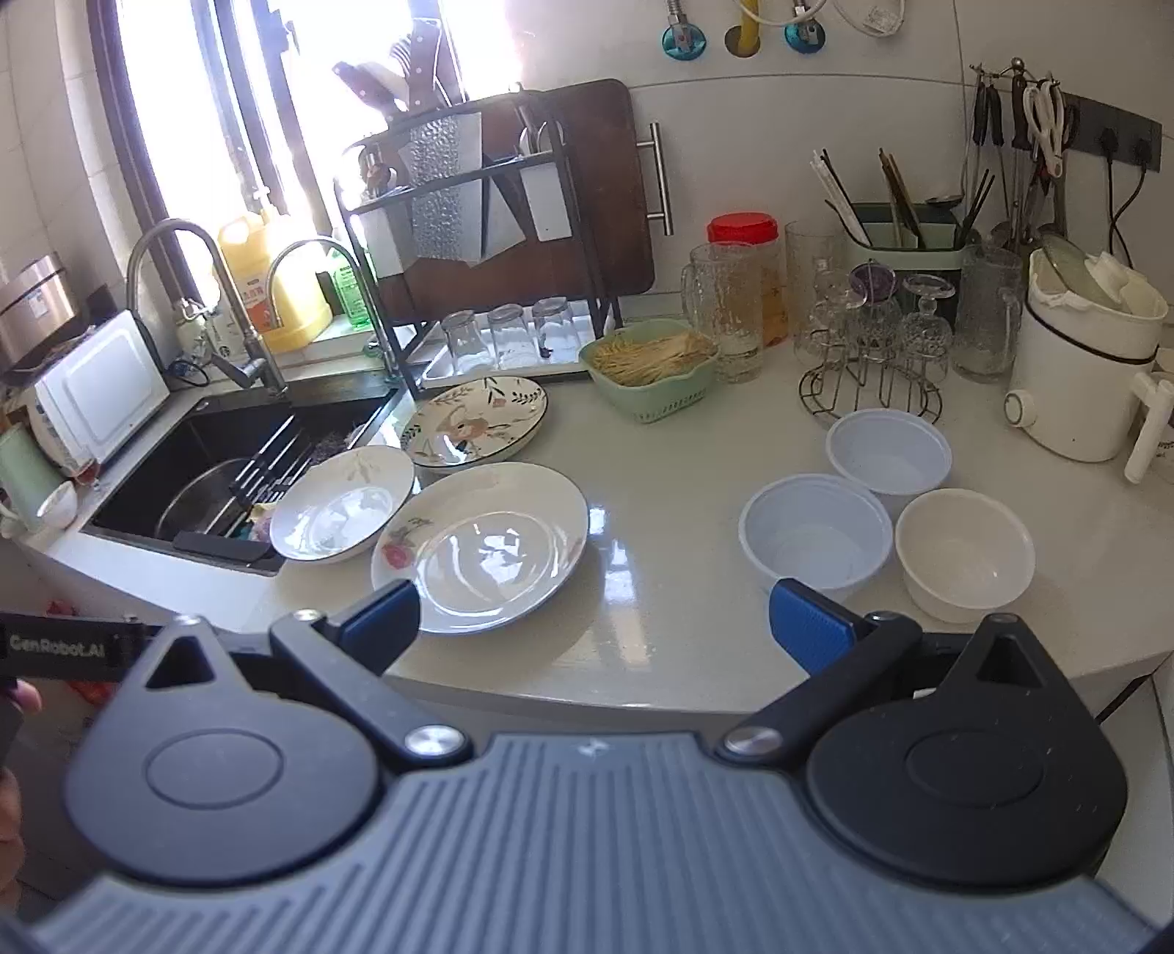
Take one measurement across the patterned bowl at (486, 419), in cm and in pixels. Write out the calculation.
True span ≈ 18.6 cm
Edges: (401, 442), (547, 405)
Span in the image = √((547 - 401)² + (442 - 405)²) = 151 px
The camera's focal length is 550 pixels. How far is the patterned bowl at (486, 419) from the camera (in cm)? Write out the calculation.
Distance = focal length × true span / span in the image = 550 × 18.6 / 151 = 67.7 cm
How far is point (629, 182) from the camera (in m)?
0.637
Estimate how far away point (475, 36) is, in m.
0.580
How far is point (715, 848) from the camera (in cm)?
3.8
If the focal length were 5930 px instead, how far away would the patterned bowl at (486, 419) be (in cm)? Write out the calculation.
Distance = focal length × true span / span in the image = 5930 × 18.6 / 151 = 730.5 cm
